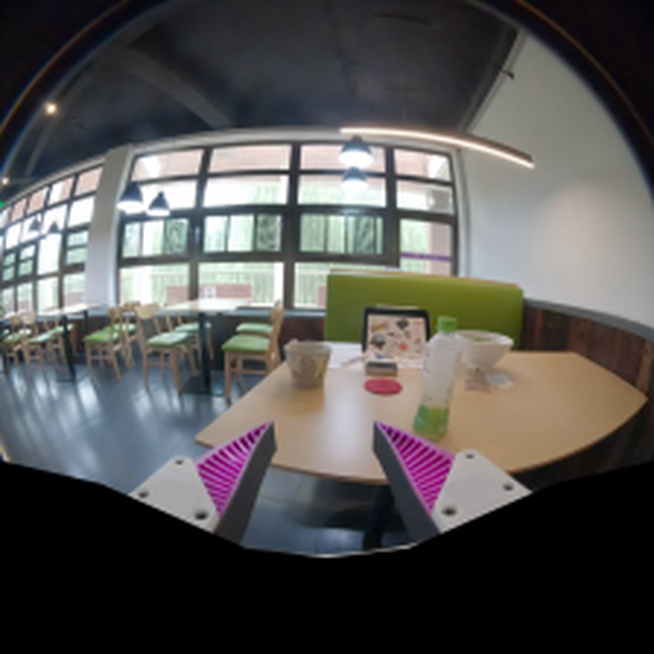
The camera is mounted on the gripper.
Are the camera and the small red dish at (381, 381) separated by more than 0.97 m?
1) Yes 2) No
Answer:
2
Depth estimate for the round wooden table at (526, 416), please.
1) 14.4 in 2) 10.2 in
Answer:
1
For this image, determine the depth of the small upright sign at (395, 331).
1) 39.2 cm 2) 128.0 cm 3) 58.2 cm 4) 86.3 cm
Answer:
4
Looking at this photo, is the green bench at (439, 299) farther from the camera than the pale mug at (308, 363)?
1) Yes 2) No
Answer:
1
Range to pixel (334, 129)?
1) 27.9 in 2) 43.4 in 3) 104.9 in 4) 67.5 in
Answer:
3
